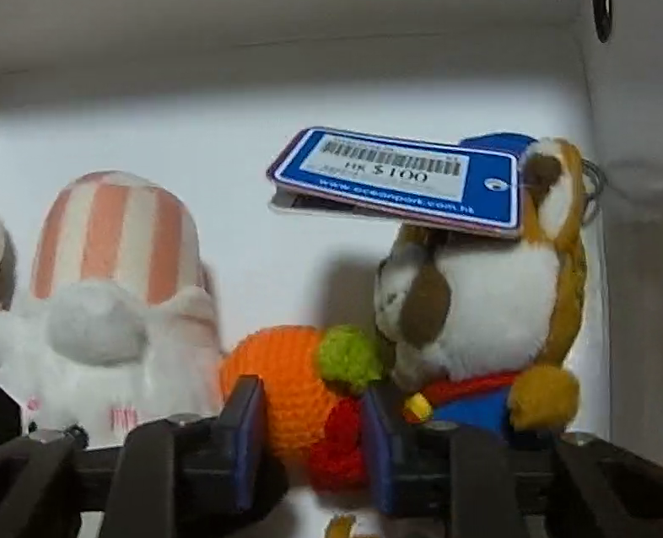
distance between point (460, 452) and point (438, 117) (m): 0.16
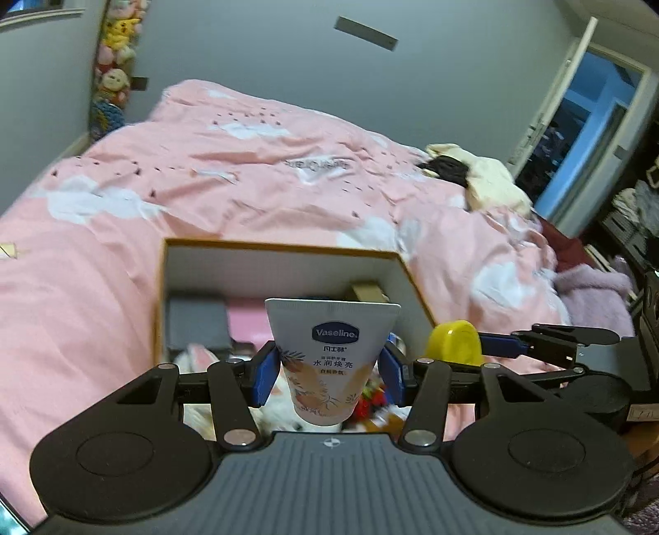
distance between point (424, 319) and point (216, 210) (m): 0.35
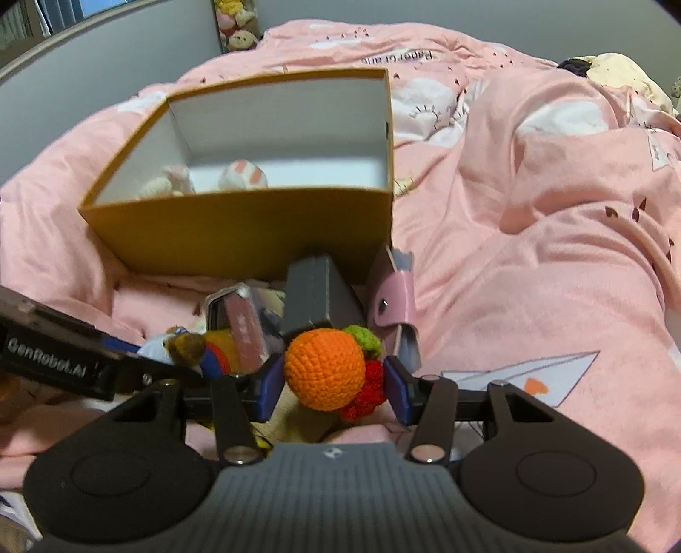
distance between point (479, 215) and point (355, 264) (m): 0.15
